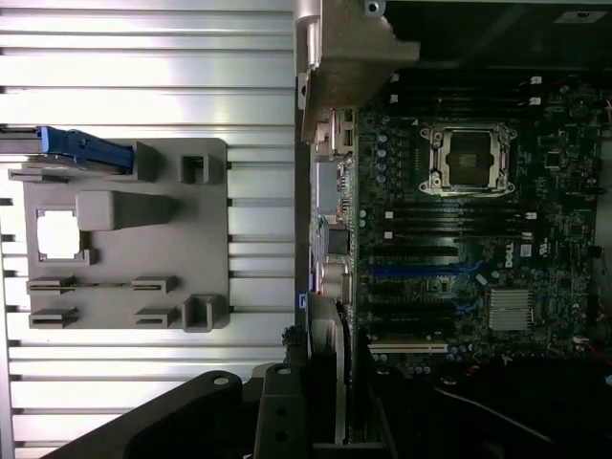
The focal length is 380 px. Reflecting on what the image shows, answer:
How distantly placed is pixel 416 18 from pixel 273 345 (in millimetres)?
341

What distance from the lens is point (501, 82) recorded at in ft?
1.259

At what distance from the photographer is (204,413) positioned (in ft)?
0.302

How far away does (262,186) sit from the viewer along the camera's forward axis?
1.347 ft

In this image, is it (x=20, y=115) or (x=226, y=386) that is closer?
(x=226, y=386)

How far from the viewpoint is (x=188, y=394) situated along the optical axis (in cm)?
9.4

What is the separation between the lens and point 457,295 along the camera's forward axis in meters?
0.404

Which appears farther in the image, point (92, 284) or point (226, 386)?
point (92, 284)

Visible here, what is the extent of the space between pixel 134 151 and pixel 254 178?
0.122 metres

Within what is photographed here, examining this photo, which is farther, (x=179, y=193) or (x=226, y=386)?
(x=179, y=193)

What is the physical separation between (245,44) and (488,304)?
0.380 meters

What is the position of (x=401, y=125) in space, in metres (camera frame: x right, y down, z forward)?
(0.099, -0.112, 0.388)

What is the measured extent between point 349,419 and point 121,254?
0.362 metres

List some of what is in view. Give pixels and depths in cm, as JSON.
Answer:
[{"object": "gpu", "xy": [341, 383], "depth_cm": 12.1}]

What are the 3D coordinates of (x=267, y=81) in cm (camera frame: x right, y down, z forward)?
(-4.0, -16.3, 40.0)

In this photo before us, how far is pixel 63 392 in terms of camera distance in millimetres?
428

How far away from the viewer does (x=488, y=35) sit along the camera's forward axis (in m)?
0.310

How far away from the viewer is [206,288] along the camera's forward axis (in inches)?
16.32
